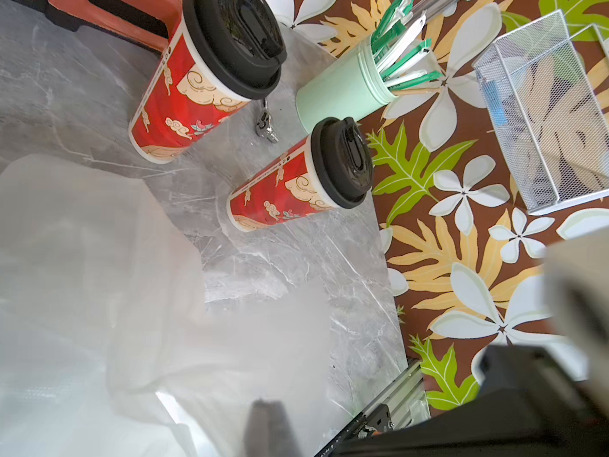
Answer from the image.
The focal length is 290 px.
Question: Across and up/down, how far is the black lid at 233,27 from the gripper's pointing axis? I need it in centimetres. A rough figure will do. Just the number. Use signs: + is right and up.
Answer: [-2, 13]

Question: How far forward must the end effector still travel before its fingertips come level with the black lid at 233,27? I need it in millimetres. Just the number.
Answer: 186

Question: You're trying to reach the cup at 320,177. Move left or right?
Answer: right

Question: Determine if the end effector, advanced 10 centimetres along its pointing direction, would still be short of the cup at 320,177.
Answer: yep

